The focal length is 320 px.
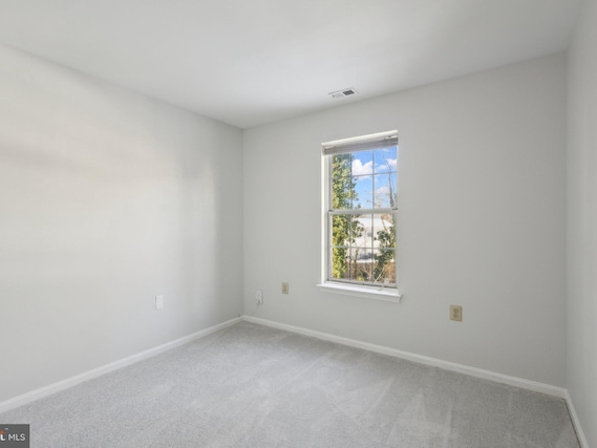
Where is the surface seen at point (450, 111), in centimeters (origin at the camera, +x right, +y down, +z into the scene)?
(117, -87, 250)

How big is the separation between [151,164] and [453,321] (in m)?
2.80

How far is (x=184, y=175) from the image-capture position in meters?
3.08

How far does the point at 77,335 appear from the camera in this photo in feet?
7.52

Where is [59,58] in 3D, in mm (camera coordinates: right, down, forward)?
(-1618, -1120, 2144)

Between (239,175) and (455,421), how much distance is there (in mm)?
2965

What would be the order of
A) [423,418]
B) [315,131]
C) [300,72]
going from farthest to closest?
[315,131] > [300,72] > [423,418]

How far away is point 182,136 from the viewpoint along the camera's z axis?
3.05 metres

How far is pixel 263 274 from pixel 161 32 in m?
2.46

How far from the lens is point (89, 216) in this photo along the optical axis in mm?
2364

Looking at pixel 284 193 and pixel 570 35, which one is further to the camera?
pixel 284 193

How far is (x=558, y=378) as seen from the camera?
2134mm

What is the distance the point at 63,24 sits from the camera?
1789mm

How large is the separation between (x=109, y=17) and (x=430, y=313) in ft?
9.53

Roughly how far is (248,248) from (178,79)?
1918 mm

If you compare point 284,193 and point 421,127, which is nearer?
point 421,127

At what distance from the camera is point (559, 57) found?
2.13 m

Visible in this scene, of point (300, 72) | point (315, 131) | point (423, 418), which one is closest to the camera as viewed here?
point (423, 418)

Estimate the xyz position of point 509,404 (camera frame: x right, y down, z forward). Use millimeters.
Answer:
(1305, 1118, 2018)

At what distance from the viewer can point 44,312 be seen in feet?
6.97

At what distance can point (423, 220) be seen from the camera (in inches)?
103

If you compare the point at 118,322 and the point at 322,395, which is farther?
the point at 118,322

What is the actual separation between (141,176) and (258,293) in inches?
68.4
